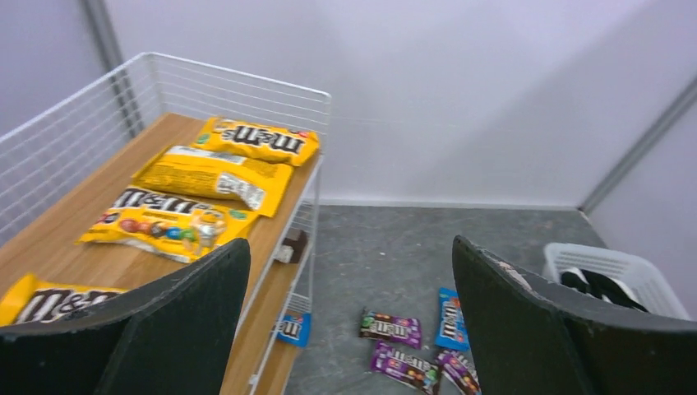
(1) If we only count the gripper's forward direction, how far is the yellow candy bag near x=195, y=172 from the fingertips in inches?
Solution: around 5.3 inches
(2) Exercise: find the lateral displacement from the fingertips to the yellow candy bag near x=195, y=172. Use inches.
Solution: left by 5.4 inches
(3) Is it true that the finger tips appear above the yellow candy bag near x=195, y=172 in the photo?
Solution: no
